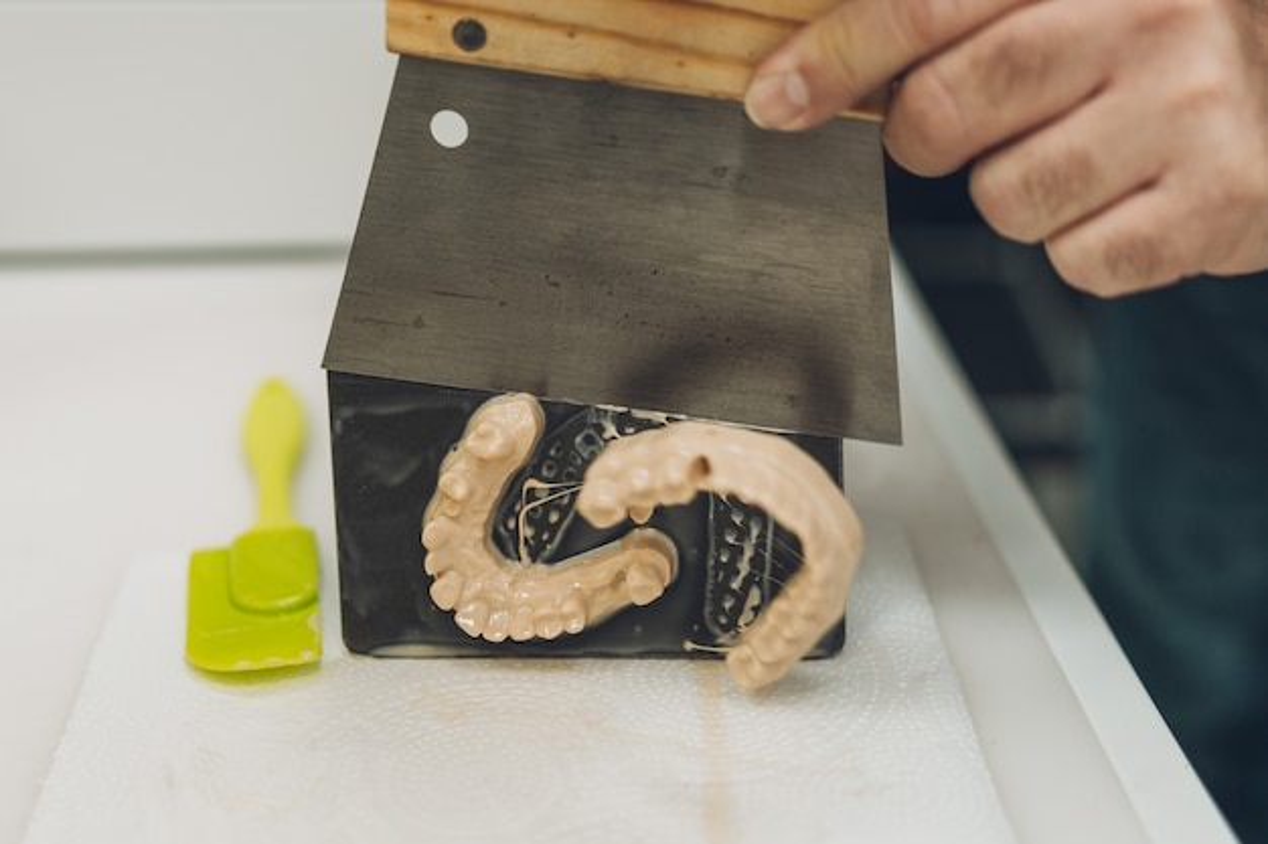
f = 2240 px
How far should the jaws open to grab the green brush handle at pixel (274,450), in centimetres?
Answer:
Somewhere near 1.7 centimetres.
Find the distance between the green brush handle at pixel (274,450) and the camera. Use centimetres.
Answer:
Close to 70.6 centimetres.
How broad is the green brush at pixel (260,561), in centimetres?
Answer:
Best guess: 3.6 centimetres.
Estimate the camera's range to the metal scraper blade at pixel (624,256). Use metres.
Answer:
Somewhere near 0.585 metres.
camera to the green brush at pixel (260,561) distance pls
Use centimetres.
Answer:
Roughly 64.9 centimetres.
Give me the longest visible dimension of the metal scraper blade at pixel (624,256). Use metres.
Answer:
I'd say 0.139 metres.
